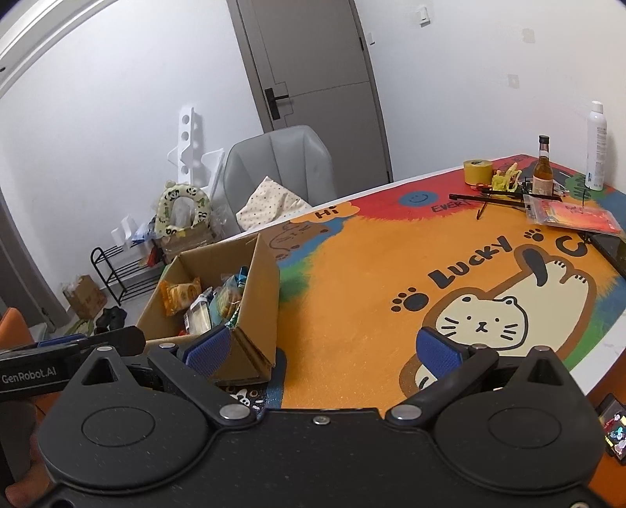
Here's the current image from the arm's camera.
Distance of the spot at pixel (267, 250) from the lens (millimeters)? 434 mm
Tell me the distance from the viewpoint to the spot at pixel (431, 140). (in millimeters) 1450 mm
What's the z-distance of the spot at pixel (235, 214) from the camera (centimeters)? 117.4 cm
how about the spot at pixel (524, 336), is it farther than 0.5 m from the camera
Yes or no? No
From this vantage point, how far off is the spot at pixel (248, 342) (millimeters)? 285 mm
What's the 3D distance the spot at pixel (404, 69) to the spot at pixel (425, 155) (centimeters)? 53.7 cm
